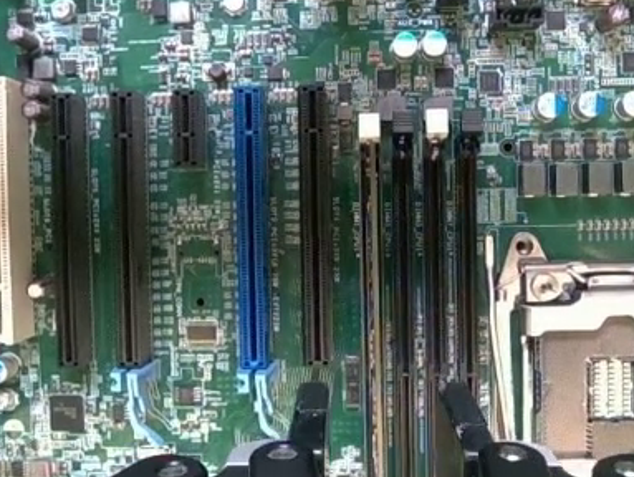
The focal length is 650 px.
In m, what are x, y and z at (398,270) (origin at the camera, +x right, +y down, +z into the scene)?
(0.026, 0.010, 0.211)

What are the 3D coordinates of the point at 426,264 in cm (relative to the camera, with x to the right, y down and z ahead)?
(3.5, 0.8, 21.0)

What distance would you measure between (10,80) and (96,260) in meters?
0.064

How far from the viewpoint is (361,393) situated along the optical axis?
8.51 inches

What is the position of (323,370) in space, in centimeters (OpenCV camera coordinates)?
(0.2, 4.3, 21.7)

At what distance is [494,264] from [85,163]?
139 millimetres

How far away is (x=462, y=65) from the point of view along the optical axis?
0.209m

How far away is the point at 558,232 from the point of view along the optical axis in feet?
0.686

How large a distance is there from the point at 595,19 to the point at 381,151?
0.081 metres

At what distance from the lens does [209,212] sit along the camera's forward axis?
0.715 feet

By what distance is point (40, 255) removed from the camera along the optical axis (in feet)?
0.726

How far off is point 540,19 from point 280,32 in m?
0.083

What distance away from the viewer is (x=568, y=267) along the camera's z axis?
0.206m

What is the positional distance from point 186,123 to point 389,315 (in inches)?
3.56

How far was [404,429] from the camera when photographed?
0.213 m

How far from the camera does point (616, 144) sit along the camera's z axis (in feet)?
0.675

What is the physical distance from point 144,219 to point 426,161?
0.095m

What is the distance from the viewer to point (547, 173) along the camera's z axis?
0.674 feet
